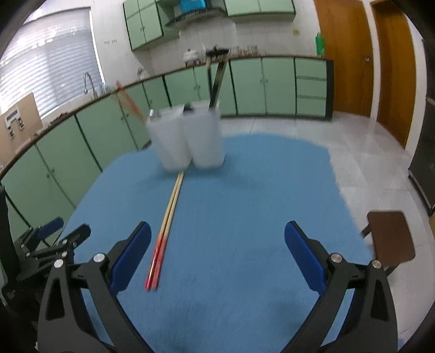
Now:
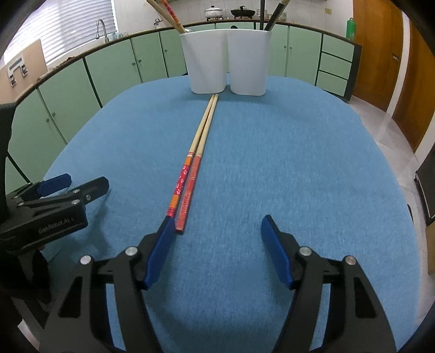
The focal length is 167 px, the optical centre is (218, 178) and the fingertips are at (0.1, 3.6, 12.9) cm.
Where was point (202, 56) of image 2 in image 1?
[165, 141]
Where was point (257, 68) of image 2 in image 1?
[210, 144]
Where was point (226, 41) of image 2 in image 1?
[181, 127]
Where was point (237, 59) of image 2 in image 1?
[193, 142]
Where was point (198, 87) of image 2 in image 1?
[168, 165]
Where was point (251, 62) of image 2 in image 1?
[204, 141]
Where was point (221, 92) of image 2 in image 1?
[186, 168]
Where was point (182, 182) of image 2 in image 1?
[155, 257]
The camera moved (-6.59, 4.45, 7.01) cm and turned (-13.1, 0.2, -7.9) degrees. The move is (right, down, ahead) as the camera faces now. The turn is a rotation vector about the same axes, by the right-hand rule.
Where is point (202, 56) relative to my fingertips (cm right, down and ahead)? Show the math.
Match in image 1: (165, 141)
Lens distortion: too large to triangulate
Estimated depth: about 22.2 cm
Right of the camera: about -2.6 cm
Down from the camera: about -20.2 cm
From the fingertips = (right, down, depth) - fingertips = (-2.6, -20.2, 22.2) - (0.1, 3.6, 12.9) = (-2.7, -23.8, 9.3) cm
If I closed now, would that point be between the fingertips? no
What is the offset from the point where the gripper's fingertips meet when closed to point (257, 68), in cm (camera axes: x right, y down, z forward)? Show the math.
Match in image 1: (210, 144)
Lens distortion: too large to triangulate
Estimated depth: about 22.4 cm
Right of the camera: about 6.3 cm
Down from the camera: about -17.8 cm
From the fingertips = (right, down, depth) - fingertips = (6.3, -17.8, 22.4) - (0.1, 3.6, 12.9) = (6.2, -21.4, 9.5) cm
If I closed now, would that point be between the fingertips? no
